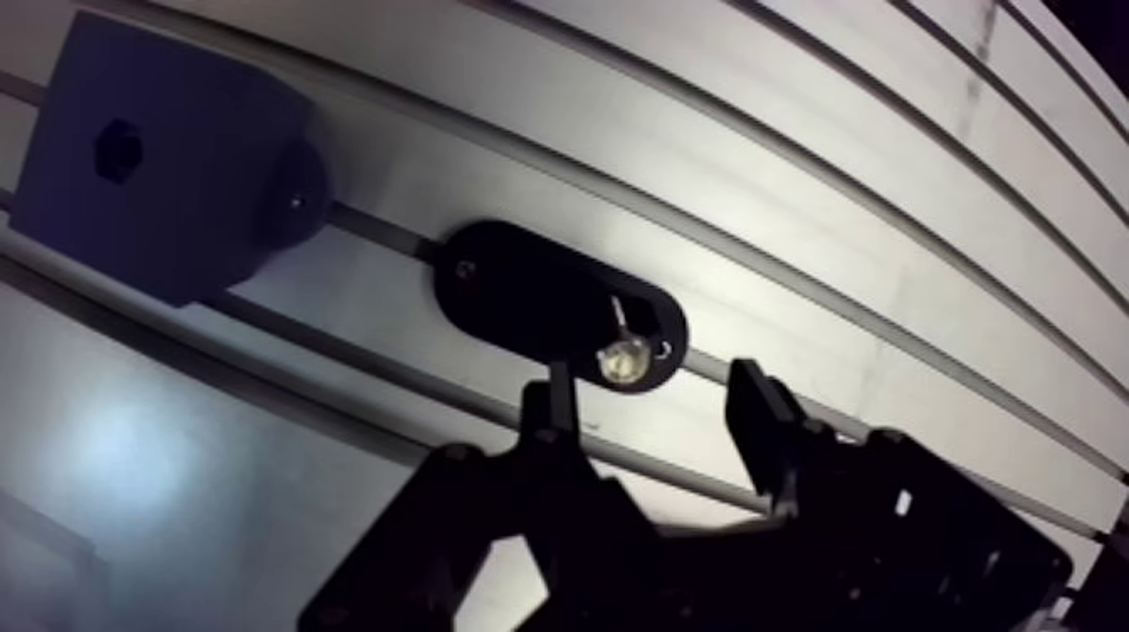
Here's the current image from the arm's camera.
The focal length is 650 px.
Q1. Which lies at a shorter distance from the camera: the silver table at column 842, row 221 or the blue block?
A1. the blue block

Q2. How much is the width of the black holder? I need it in inches.
A2. approx. 1.8 in

Q3. need distance the bolt at column 627, row 357 to the blue block at column 168, row 170
I need it in inches.
A3. approx. 6.6 in

Q4. So how far is the black holder at column 521, row 286 from the silver table? I need it in inches.
A4. approx. 5.8 in

Q5. Report the depth value at the bolt. I need it in inches.
A5. approx. 9.2 in

